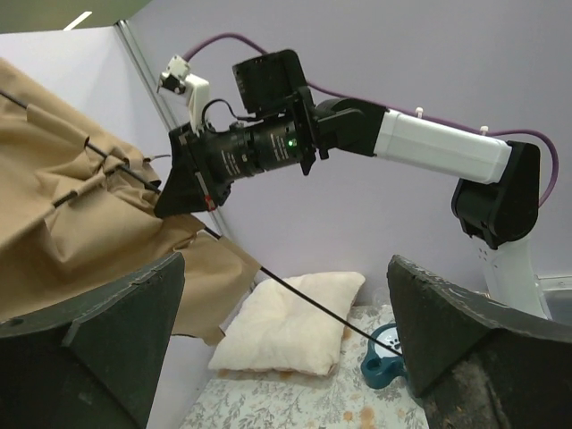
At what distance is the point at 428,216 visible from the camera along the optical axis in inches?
34.62

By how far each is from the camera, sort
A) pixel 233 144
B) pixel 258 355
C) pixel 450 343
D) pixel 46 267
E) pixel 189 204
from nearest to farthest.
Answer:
pixel 450 343
pixel 46 267
pixel 233 144
pixel 189 204
pixel 258 355

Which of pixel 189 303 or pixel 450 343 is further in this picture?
pixel 189 303

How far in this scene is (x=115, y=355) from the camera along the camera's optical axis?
0.296ft

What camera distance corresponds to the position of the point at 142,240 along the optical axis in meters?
0.417

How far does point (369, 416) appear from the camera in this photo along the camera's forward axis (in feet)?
2.256

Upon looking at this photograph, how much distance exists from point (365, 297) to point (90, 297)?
1.004m

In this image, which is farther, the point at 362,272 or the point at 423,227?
the point at 362,272

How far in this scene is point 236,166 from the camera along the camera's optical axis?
1.281 ft

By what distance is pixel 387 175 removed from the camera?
0.869 meters

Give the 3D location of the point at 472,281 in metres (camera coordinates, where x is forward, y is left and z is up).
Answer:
(0.917, -0.491, -0.168)

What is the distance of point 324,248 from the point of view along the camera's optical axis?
1038 mm

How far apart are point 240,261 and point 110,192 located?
17.7 centimetres

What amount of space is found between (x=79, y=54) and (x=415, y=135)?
2.729 feet

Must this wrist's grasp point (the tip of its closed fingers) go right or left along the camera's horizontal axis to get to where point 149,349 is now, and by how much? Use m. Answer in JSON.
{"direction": "left", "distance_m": 0.043}

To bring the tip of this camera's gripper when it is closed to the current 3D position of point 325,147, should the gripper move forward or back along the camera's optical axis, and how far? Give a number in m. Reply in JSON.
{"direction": "forward", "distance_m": 0.228}

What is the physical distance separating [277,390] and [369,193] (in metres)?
0.539

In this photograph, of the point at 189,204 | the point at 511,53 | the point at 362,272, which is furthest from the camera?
the point at 362,272

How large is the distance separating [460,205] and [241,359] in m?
0.656

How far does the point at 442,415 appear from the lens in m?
0.095

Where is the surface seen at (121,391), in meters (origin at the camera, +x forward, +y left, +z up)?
(0.094, 0.045, -0.047)

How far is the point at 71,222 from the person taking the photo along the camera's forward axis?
34.4 cm

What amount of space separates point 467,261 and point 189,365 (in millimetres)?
782

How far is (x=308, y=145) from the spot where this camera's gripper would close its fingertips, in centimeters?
25.7

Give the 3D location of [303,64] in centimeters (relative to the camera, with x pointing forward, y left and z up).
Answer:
(81.6, -3.8, 36.0)

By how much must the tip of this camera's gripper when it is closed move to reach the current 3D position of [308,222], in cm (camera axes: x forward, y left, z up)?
(86.8, -6.4, 0.7)

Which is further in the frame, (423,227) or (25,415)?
(423,227)
